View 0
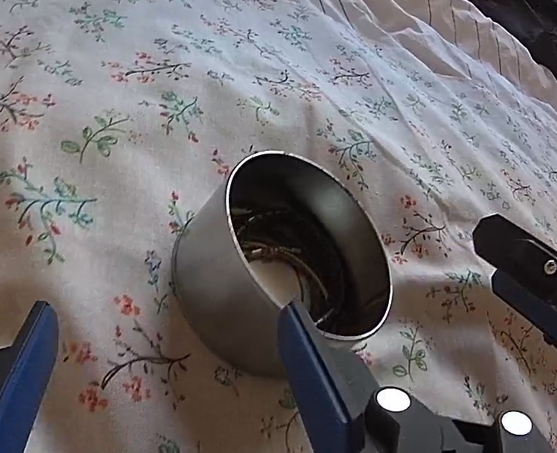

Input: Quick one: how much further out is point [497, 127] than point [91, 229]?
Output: about 15.2 inches
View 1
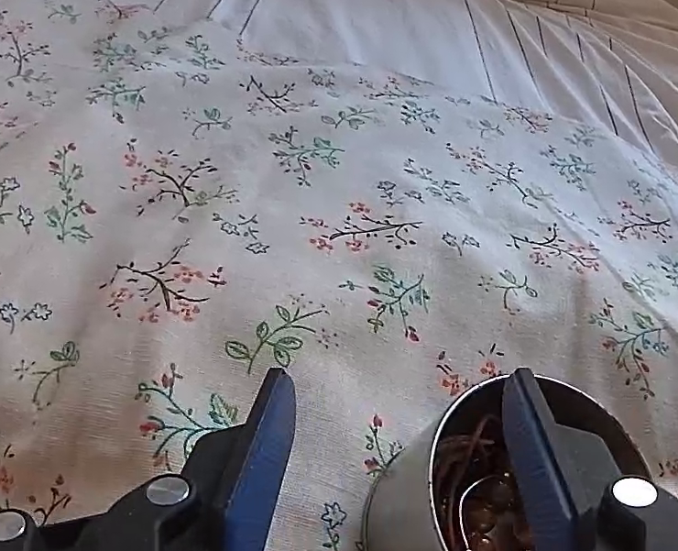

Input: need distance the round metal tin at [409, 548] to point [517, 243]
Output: about 8.1 inches
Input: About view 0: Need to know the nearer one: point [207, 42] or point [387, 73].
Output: point [207, 42]
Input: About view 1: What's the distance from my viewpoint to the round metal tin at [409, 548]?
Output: about 6.0 inches
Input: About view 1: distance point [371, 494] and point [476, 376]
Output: about 3.0 inches
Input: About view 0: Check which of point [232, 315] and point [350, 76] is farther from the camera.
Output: point [350, 76]
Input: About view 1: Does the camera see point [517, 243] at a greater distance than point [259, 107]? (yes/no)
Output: no
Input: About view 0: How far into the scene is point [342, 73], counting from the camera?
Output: about 16.9 inches
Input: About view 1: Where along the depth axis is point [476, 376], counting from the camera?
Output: about 9.5 inches
